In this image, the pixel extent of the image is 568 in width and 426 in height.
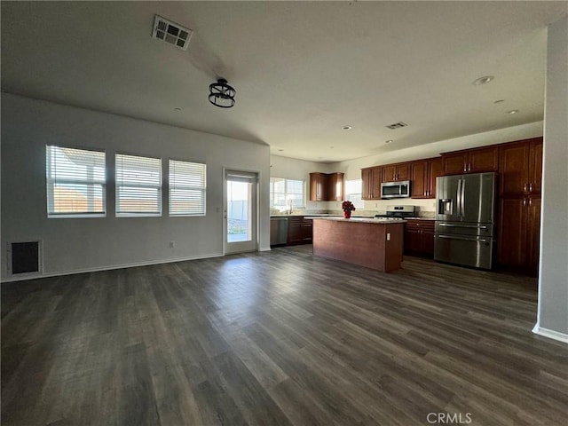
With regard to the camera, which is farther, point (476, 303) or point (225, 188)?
point (225, 188)

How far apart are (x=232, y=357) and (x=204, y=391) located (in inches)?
14.3

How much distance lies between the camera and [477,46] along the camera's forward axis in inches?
91.0

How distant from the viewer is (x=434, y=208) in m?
5.84

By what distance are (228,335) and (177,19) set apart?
2.89 meters

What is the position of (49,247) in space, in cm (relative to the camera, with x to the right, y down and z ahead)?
(-387, 56, 375)

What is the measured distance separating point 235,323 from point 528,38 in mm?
4049

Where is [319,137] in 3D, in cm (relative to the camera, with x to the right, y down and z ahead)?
(85, -180, 538)

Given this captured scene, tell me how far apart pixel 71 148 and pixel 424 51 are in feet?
17.7

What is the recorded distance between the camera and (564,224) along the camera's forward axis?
6.66 ft

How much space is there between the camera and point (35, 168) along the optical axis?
364cm

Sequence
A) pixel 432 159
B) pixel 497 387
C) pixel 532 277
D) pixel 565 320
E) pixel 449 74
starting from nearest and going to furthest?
1. pixel 497 387
2. pixel 565 320
3. pixel 449 74
4. pixel 532 277
5. pixel 432 159

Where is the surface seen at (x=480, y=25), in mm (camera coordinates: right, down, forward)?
(1770, -1690, 2047)

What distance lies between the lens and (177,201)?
16.1 ft

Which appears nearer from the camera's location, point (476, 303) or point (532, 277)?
point (476, 303)

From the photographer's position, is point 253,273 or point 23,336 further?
point 253,273

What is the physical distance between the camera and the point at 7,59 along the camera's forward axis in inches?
103

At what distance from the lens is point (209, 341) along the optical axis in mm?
2021

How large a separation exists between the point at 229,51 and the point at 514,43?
2.89 meters

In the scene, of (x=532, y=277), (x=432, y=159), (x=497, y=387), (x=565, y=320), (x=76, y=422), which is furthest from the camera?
(x=432, y=159)

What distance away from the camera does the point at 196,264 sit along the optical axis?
4676 mm

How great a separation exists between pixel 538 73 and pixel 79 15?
16.3 feet
